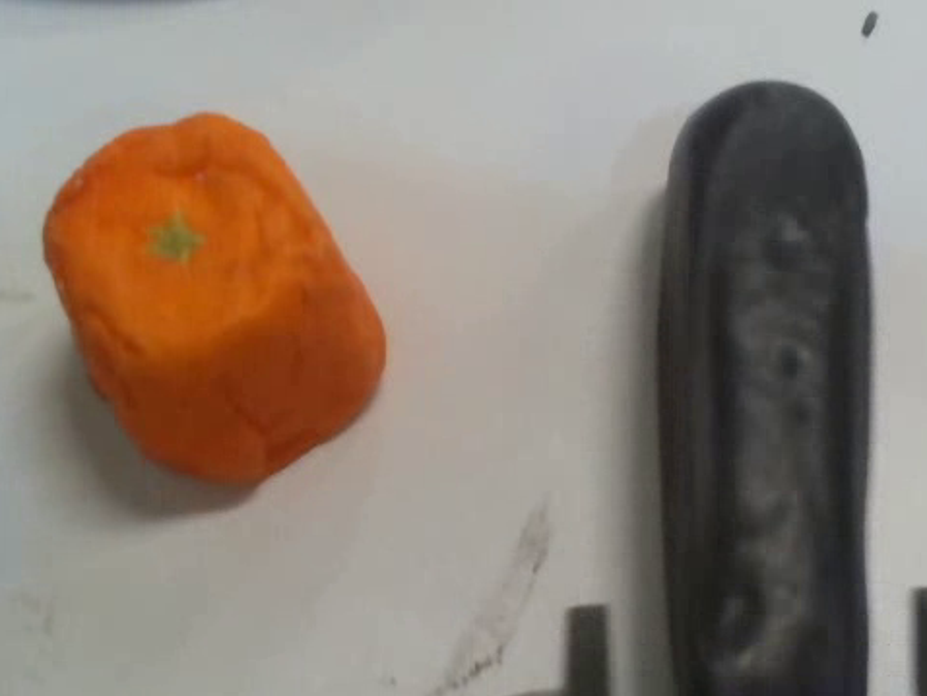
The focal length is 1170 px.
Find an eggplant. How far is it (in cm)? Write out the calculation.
Location: (767, 276)
Opposite edges: (662, 463), (865, 463)
Apparent size = 865 - 662 = 203 px
Physical size: about 3.8 cm
Distance = focal length * physical size / apparent size = 1170 * 3.8 / 203 = 21.9 cm
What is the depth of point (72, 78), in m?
0.280
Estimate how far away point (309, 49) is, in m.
0.287
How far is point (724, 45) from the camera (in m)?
0.292
